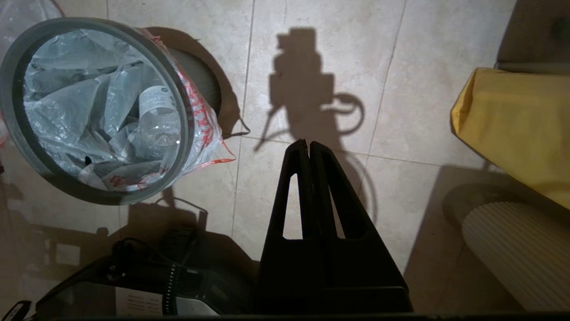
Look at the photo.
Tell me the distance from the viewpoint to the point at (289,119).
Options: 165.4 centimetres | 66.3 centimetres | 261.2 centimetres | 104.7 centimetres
66.3 centimetres
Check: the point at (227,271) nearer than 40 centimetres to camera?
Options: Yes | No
No
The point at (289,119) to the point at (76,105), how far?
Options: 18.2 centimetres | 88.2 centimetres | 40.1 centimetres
40.1 centimetres
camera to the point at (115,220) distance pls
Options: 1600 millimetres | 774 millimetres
774 millimetres
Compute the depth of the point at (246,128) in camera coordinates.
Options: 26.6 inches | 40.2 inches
26.6 inches
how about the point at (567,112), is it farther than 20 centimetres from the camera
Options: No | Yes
Yes
